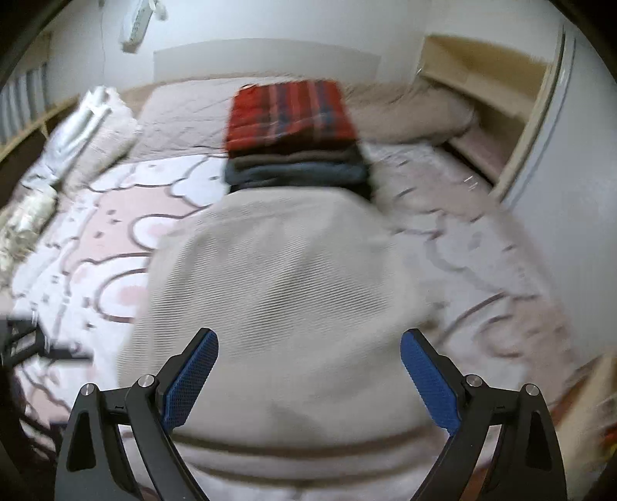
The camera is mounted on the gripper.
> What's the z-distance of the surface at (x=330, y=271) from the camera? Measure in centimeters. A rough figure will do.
approx. 21 cm
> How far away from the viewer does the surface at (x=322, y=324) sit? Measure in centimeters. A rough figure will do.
approx. 19 cm
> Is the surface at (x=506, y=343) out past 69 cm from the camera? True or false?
false
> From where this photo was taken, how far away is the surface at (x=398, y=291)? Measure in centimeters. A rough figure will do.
approx. 22 cm
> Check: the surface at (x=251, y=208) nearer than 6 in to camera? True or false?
false
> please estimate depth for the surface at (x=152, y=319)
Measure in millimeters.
approx. 189 mm
